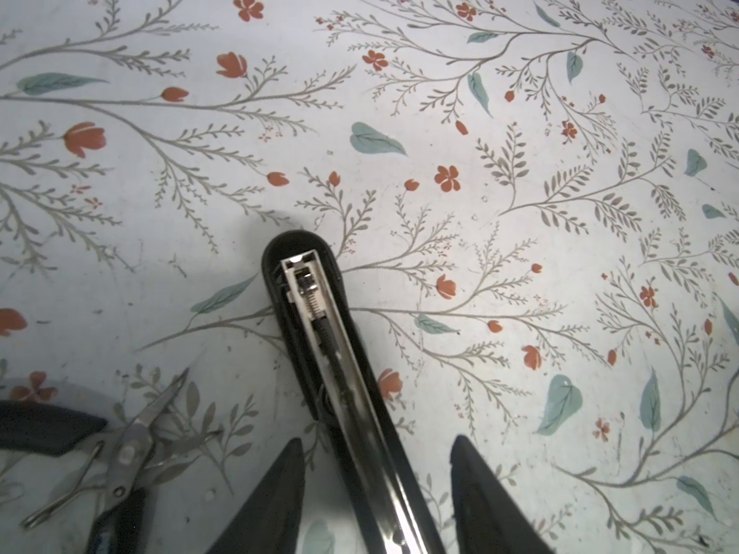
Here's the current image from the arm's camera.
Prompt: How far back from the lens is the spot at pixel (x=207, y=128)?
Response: approximately 151 millimeters

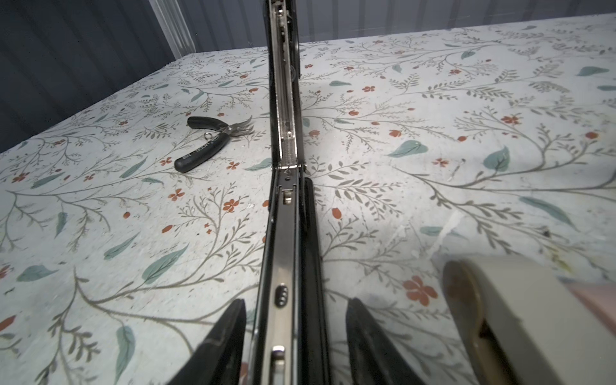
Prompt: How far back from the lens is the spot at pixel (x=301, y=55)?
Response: approximately 417 millimeters

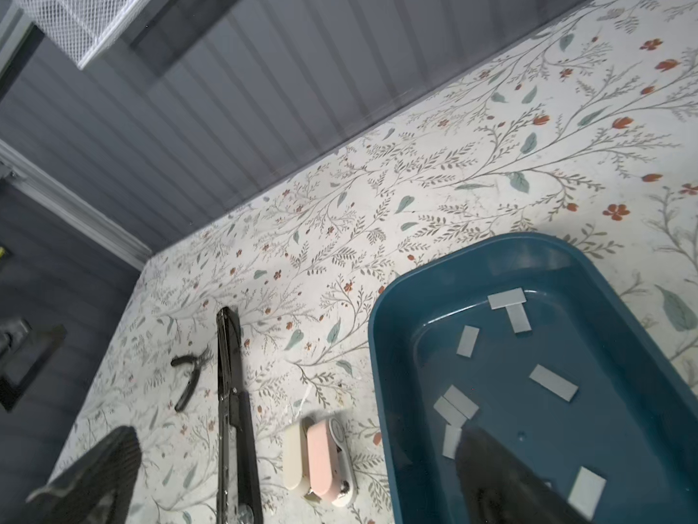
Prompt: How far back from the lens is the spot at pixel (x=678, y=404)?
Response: approximately 198 millimeters

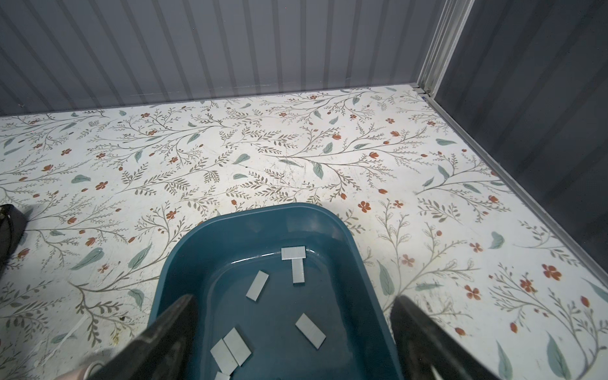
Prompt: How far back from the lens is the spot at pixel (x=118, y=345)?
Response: approximately 200 millimeters

